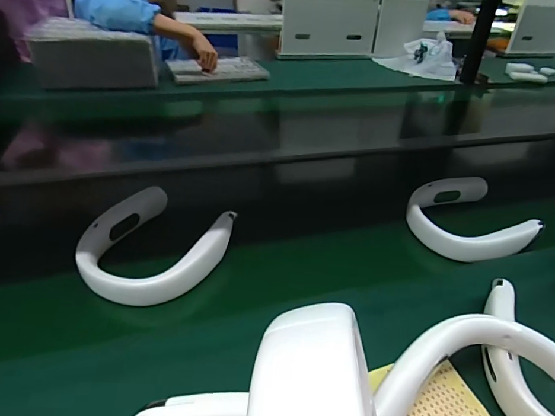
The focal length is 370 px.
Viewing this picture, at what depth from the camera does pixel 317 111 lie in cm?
174.2

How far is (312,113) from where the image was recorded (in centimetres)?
174.6

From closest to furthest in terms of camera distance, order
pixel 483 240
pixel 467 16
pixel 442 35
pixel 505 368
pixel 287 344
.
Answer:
pixel 287 344 → pixel 505 368 → pixel 483 240 → pixel 442 35 → pixel 467 16

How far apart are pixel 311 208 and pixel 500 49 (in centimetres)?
133.3

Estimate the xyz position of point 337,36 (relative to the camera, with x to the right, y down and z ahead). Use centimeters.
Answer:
(26.0, -73.4, 158.1)

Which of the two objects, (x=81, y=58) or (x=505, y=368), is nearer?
(x=505, y=368)

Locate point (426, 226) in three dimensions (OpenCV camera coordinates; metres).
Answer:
(0.251, 0.031, 0.611)

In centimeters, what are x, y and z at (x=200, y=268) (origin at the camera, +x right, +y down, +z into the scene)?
(-10.7, 8.6, 53.8)

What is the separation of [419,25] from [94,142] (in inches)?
58.30

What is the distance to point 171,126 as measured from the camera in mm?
1472

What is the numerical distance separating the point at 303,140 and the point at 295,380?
1.71m

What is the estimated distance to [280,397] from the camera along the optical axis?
13.5cm

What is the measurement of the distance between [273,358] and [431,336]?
28.4 cm

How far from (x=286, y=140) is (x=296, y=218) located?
21.16 inches

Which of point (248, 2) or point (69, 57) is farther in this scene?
point (248, 2)

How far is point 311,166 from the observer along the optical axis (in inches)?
80.56

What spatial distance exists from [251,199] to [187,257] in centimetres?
130.9

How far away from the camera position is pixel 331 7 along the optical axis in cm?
152.0

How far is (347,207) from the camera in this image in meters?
2.17

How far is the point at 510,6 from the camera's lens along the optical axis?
6.708ft

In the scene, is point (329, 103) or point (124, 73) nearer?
point (124, 73)

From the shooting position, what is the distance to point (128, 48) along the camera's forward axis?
3.756 feet

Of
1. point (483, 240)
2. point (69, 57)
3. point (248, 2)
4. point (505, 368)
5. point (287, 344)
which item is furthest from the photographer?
point (248, 2)
